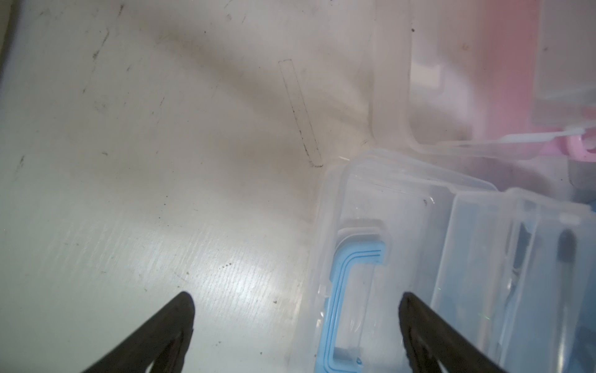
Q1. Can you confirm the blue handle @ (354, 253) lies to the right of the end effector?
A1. yes

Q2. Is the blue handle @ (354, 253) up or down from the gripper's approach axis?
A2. down

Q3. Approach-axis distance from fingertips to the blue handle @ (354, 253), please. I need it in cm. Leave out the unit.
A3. 9.4

